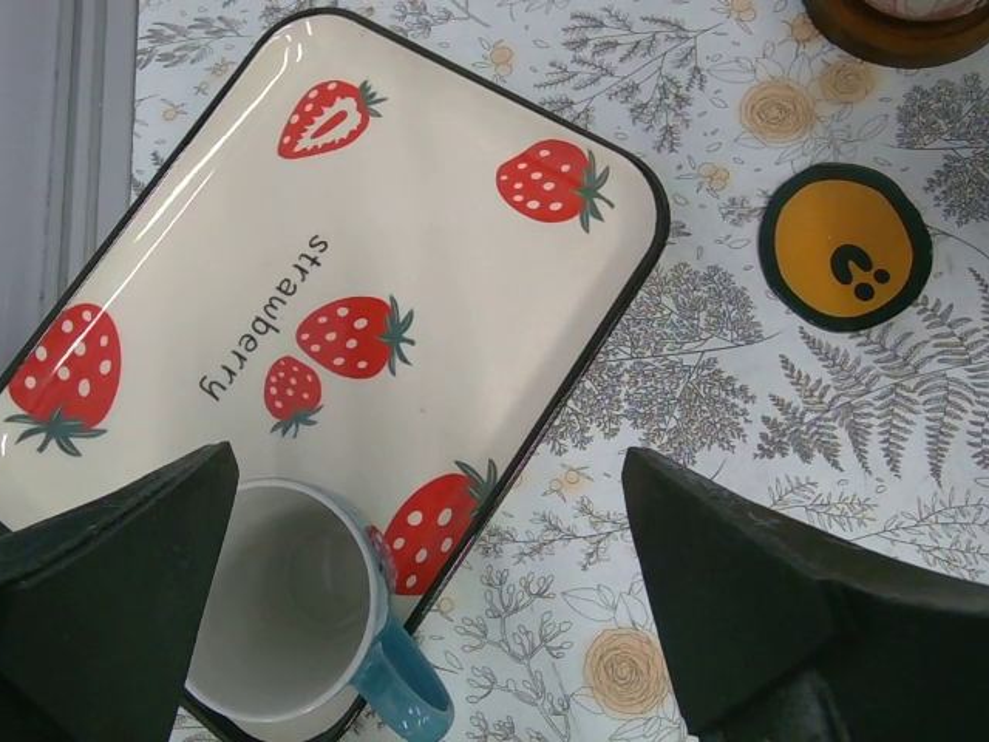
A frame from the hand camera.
A grasp on the orange coaster seen at 844,243 requires a jaw opening of about 8.4 centimetres.
The orange coaster seen at 844,243 lies at roughly 33.9 centimetres from the camera.
